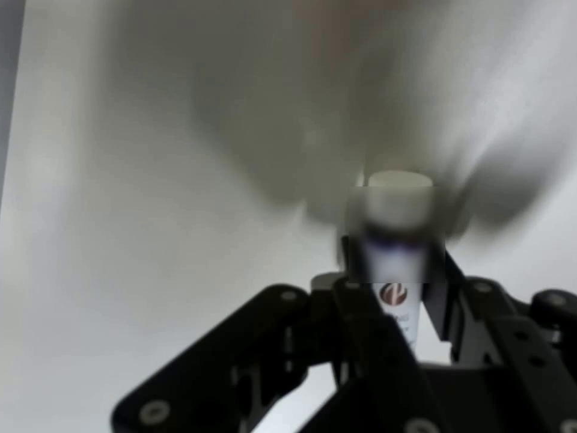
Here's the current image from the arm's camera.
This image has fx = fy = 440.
Looking at this photo, is point (412,57) or point (244,246) farther from where the picture was taken?
point (244,246)
How much more depth does point (208,267) have than point (475,382), in centimetres?
around 9.0 cm
between point (464,189) and point (345,364) which is further from camera
point (464,189)
Say whether point (154,312) is located less than 24 cm from the camera that shot this.
yep
